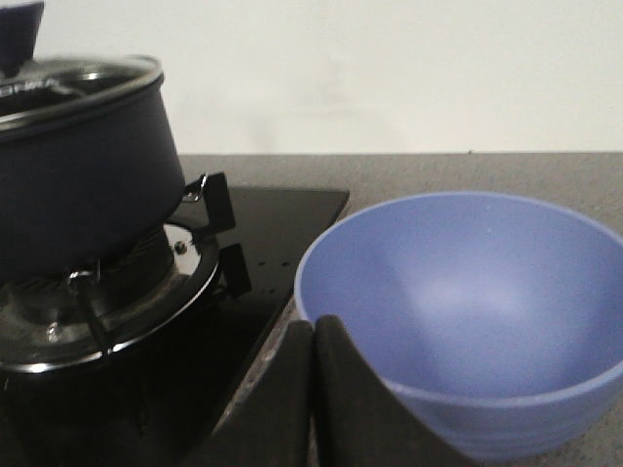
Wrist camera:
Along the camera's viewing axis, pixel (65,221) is 0.26 metres out.
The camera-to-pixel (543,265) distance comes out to 0.25 metres.
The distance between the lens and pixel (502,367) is 0.24 metres.
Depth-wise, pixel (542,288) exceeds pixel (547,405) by 0.09 metres.
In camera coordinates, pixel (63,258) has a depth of 0.27 metres.
